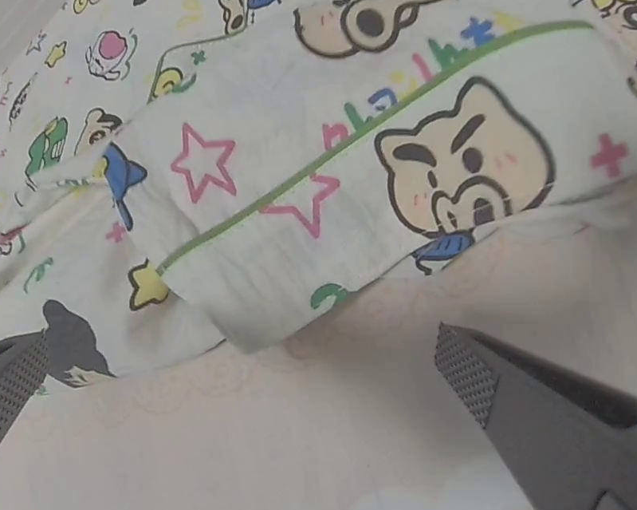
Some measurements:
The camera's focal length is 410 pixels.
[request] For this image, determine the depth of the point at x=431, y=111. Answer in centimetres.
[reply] 10.6 cm
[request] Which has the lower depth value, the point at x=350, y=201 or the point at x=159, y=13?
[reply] the point at x=350, y=201
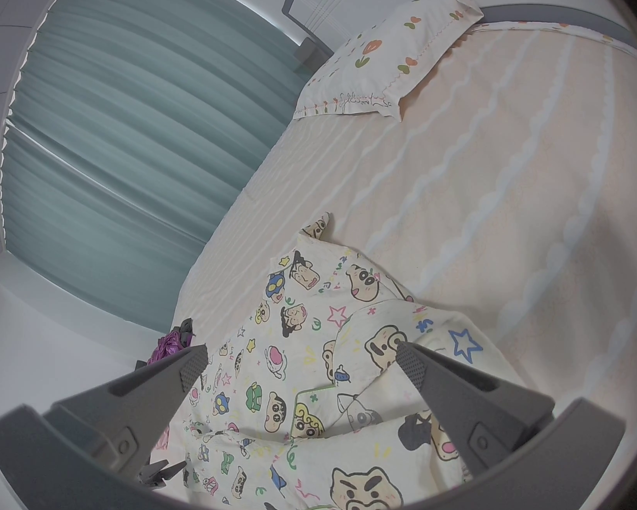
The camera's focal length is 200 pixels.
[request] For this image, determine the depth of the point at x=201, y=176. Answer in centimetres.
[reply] 125.2 cm
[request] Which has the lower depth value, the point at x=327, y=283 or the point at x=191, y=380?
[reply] the point at x=191, y=380
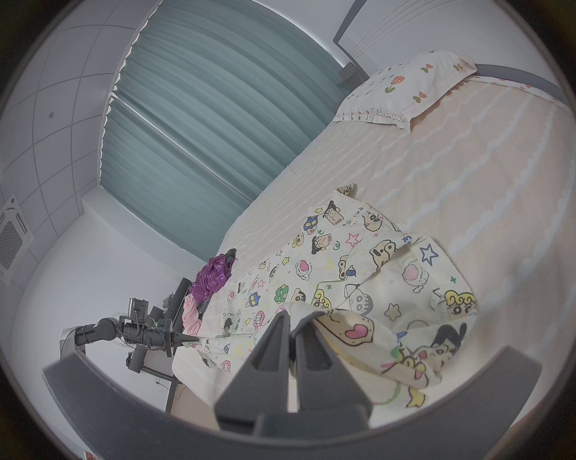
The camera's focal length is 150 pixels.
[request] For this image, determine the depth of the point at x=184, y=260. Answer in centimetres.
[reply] 237.7 cm
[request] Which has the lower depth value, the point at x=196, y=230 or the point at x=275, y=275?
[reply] the point at x=275, y=275
